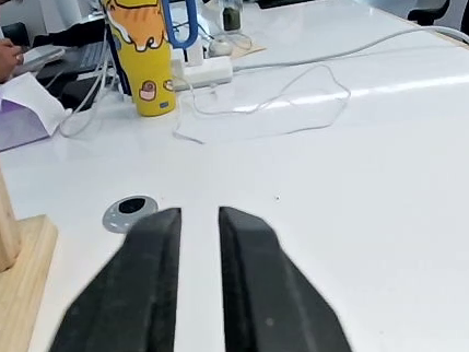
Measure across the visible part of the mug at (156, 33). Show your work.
Physical size: about 13.5 cm
Edge pixels: (114, 44), (197, 23)
Size in pixels = sqrt((197 - 114)^2 + (44 - 23)^2) = 86 px
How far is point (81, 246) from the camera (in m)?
0.312
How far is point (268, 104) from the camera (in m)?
0.518
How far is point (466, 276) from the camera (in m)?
0.225
